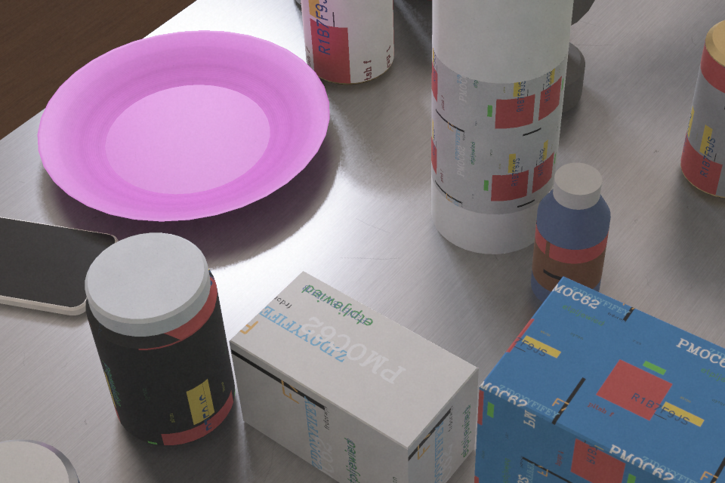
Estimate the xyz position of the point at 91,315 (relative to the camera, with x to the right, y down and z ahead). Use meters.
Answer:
(-0.157, 0.043, 0.712)

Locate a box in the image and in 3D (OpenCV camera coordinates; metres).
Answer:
(353, 389), at (-0.005, 0.083, 0.696)

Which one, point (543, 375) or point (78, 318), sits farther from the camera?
point (78, 318)

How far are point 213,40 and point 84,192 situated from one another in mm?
197

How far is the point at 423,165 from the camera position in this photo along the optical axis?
94.3cm

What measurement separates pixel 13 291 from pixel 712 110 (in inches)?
19.77

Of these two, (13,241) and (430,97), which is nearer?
(13,241)

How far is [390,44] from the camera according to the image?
1008 millimetres

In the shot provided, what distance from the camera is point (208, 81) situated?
101.5 centimetres

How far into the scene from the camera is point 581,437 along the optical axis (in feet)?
1.28

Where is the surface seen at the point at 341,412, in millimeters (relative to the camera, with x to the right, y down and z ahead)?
(-12, 96, 690)

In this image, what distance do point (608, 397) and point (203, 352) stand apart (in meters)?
0.36

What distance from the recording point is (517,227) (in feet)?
2.82

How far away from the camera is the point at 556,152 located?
0.84 metres

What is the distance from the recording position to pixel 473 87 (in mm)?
772

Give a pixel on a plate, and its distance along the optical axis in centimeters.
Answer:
[183, 125], 98.0 centimeters

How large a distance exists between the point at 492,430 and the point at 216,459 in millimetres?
378

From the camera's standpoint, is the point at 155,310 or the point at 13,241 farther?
the point at 13,241

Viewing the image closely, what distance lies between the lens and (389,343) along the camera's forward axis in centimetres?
71.8
